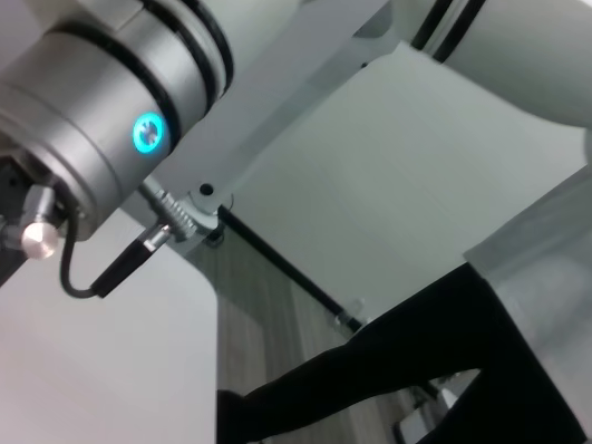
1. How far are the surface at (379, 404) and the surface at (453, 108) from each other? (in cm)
From the surface at (379, 404) to the surface at (453, 108) it is 116 centimetres.
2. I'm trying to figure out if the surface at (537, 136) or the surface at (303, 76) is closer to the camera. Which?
Looking at the surface at (537, 136) and the surface at (303, 76), the camera sits closer to the surface at (303, 76).
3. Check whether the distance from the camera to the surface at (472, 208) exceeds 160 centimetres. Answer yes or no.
Yes.
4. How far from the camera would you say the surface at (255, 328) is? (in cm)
The estimated depth of the surface at (255, 328) from the camera is 230 centimetres.
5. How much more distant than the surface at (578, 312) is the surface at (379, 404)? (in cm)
Subtracting the depth of the surface at (578, 312) from that of the surface at (379, 404) gives 155 centimetres.
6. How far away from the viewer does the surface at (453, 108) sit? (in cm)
From the viewpoint of this photo, the surface at (453, 108) is 255 centimetres away.
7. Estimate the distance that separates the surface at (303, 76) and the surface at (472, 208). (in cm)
The distance separating the surface at (303, 76) and the surface at (472, 208) is roughly 224 centimetres.
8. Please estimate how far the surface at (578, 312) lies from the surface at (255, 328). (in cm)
The straight-line distance between the surface at (578, 312) and the surface at (255, 328) is 138 centimetres.
